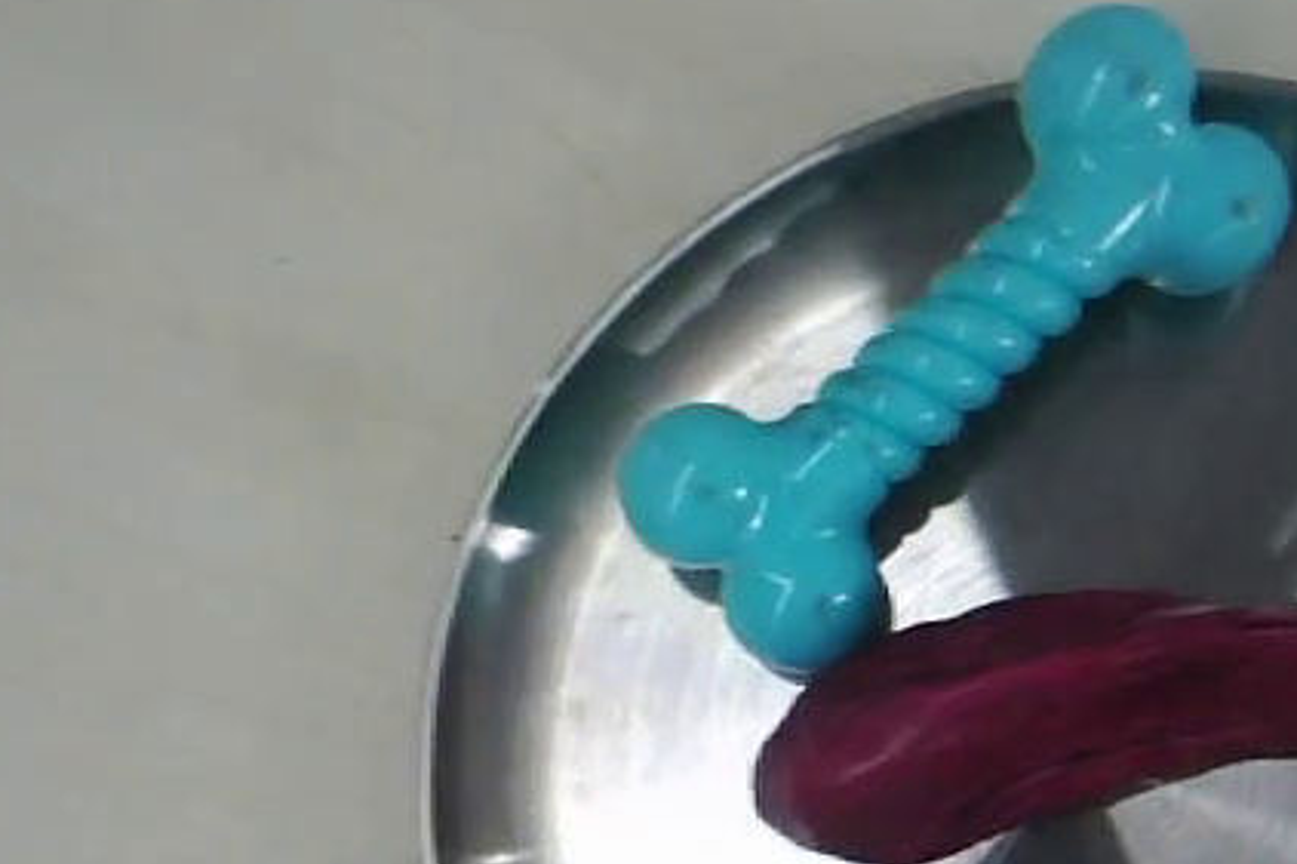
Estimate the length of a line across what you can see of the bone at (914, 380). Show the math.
Physical size ≈ 12.2 cm
Edge pixels: (710, 576), (1195, 113)
Apparent size = √((1195 - 710)² + (576 - 113)²) = 671 px
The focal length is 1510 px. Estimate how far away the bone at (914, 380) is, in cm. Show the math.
Depth = focal length · physical size / apparent size = 1510 · 12.2 / 671 = 27.5 cm
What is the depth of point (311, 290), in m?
0.350
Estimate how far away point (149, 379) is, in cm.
35.6
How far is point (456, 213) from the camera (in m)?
0.344
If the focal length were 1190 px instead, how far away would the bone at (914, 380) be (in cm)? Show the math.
Depth = focal length · physical size / apparent size = 1190 · 12.2 / 671 = 21.6 cm
